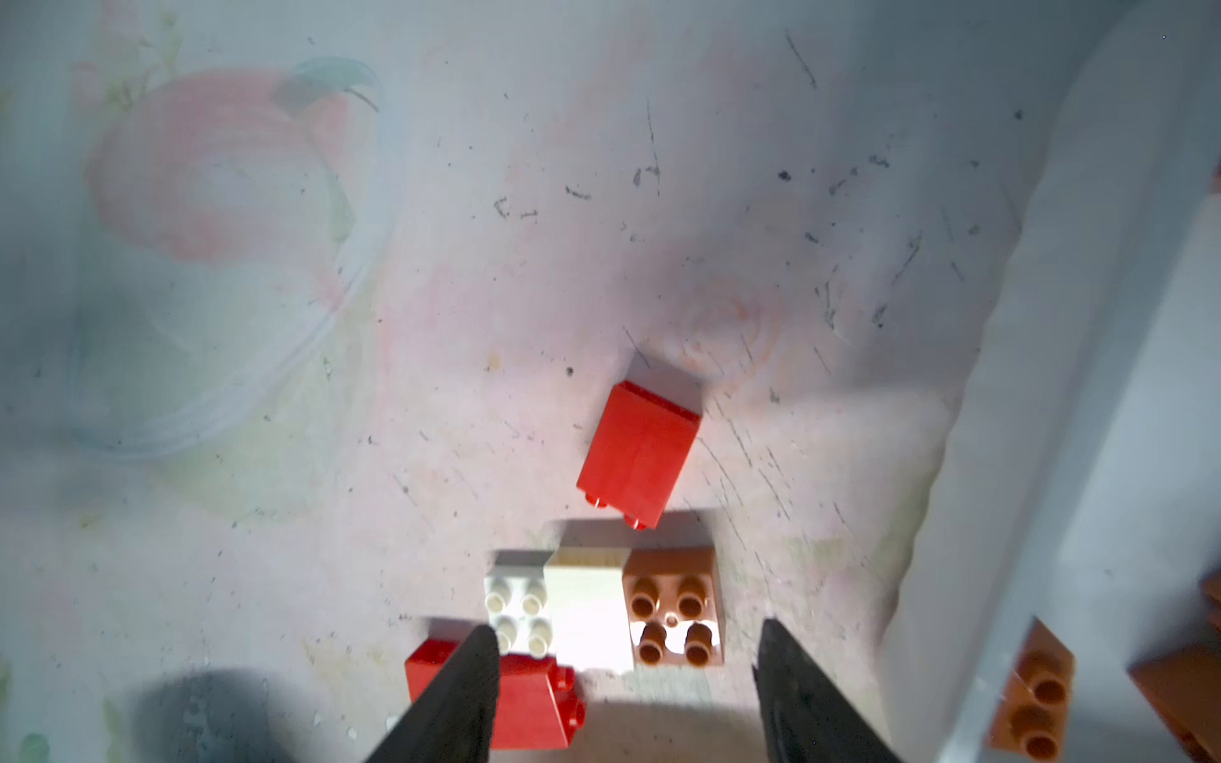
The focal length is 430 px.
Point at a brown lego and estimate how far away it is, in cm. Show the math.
Position in the image: (668, 576)
Opposite edges: (628, 611), (719, 604)
Span in the image = sqrt((719 - 628)^2 + (611 - 604)^2) = 91 px
Physical span: about 3.1 cm
Depth = focal length * physical span / span in the image = 430 * 3.1 / 91 = 14.6 cm
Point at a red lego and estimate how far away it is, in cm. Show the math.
Position in the image: (641, 443)
Opposite edges: (613, 507), (660, 397)
Span in the image = sqrt((660 - 613)^2 + (507 - 397)^2) = 120 px
Physical span: about 4.0 cm
Depth = focal length * physical span / span in the image = 430 * 4.0 / 120 = 14.3 cm
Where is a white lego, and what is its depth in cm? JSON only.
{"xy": [582, 573], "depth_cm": 16.0}
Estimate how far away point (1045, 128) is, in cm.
11.8
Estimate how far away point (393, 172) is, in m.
0.17
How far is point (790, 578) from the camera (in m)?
0.15
